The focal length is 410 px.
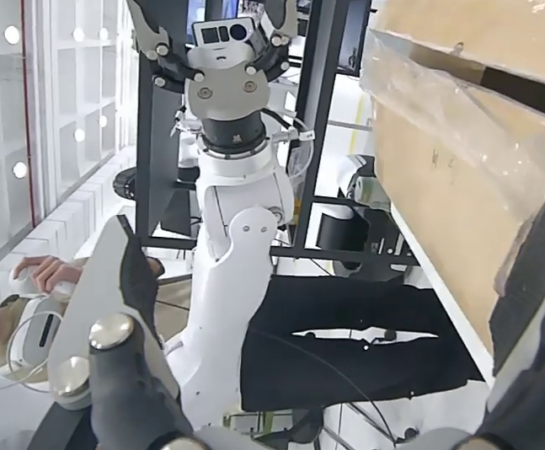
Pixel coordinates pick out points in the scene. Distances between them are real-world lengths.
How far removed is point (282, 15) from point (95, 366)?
0.958 feet

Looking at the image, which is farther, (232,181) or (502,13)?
(232,181)

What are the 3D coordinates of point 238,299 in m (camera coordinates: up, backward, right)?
(-0.085, -0.473, -0.036)

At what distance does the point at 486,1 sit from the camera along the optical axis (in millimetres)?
167

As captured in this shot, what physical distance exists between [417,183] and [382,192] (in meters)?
0.843

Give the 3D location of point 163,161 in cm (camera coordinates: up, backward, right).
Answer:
(13.3, -94.4, -24.0)

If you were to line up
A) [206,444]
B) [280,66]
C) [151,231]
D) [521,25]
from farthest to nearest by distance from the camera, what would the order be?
[151,231], [280,66], [521,25], [206,444]

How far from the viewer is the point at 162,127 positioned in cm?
88.8

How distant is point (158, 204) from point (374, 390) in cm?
70.3

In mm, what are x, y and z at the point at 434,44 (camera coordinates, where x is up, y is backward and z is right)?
(97, -204, 87)

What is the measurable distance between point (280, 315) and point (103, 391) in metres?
1.054

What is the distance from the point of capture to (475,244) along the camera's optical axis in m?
0.202

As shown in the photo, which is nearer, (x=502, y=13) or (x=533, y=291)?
(x=533, y=291)

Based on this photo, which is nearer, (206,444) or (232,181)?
(206,444)

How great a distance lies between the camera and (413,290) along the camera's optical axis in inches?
47.90

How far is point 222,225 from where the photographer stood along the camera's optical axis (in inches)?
17.58

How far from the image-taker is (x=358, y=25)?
1684mm

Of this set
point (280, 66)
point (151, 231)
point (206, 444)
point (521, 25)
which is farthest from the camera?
point (151, 231)

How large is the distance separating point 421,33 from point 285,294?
3.137 ft

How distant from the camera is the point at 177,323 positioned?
1.046m

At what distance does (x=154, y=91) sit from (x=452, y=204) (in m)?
0.691

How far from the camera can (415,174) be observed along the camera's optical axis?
0.951 feet

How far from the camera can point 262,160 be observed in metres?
0.409
